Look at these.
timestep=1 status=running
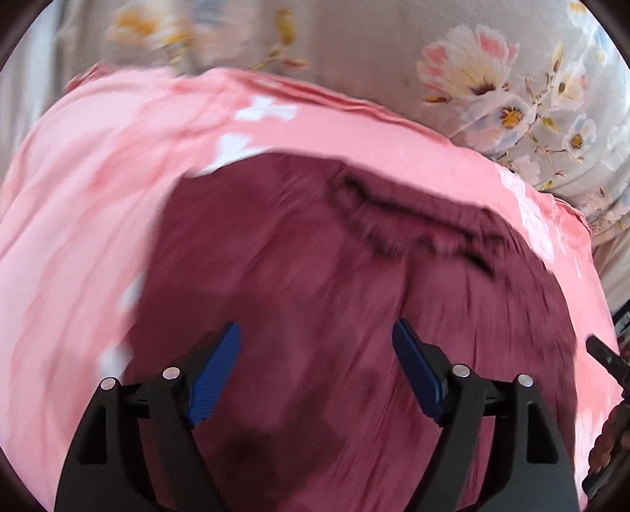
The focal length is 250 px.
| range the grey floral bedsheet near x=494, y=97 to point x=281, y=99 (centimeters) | 41 |
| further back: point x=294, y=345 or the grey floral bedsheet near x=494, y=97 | grey floral bedsheet near x=494, y=97 |
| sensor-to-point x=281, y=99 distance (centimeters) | 37 |
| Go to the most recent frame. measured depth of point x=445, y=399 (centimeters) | 6 |
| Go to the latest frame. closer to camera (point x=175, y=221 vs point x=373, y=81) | point x=175, y=221 |
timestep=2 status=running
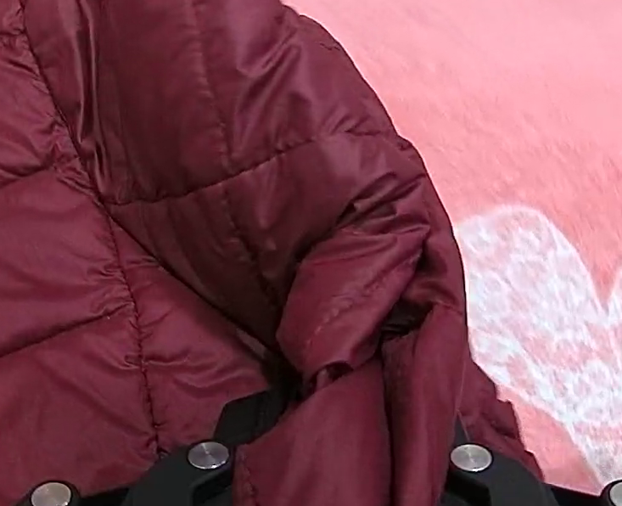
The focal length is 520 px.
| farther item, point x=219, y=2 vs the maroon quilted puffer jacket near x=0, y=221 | maroon quilted puffer jacket near x=0, y=221 |
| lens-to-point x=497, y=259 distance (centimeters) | 26 |
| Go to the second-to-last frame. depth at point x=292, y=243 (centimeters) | 20 |
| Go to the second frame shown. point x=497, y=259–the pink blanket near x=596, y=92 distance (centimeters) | 20 |
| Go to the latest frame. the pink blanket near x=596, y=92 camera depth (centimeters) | 35 |
